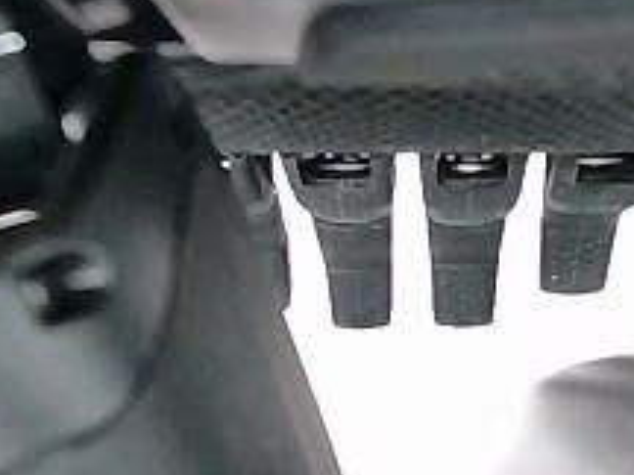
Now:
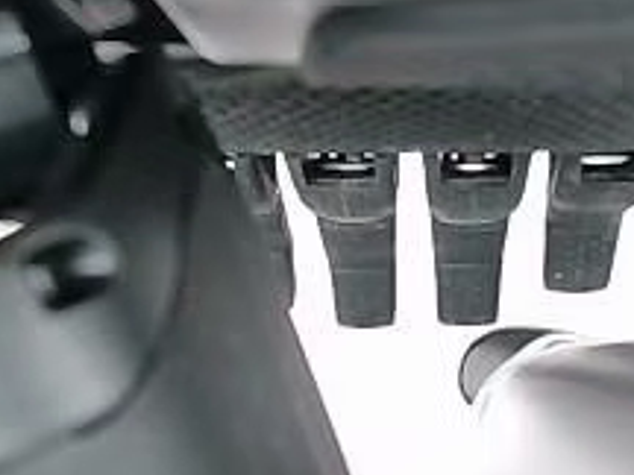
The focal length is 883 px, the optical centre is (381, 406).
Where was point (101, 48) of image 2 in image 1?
on the gripper
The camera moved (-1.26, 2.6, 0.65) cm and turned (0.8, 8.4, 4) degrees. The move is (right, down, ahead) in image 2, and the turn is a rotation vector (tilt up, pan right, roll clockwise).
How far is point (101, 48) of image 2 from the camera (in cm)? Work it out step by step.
Same point in image 1: it moves with the camera, so can't triangulate
Depth ≈ 6.6 cm
